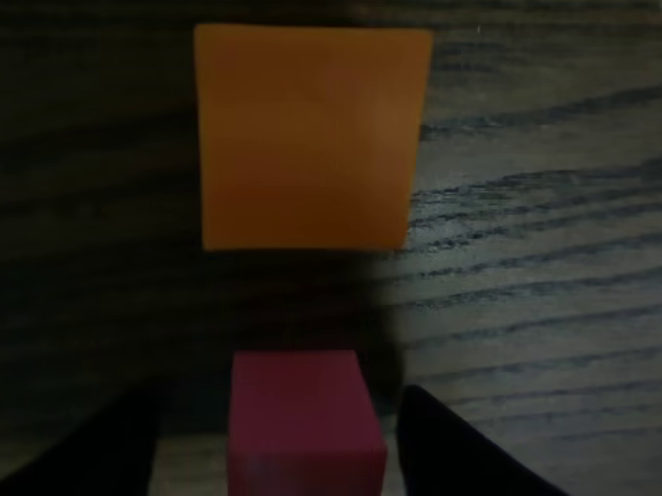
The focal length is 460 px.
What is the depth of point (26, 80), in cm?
7.2
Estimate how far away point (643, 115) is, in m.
0.078
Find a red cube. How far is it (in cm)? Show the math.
Pixel: (307, 448)
Edge pixels: (229, 423), (378, 423)
Span in the image = 378 − 229 = 149 px
Real span ≈ 2.5 cm
Distance = focal length × real span ÷ span in the image = 460 × 2.5 ÷ 149 = 7.7 cm
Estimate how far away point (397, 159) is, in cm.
5.2
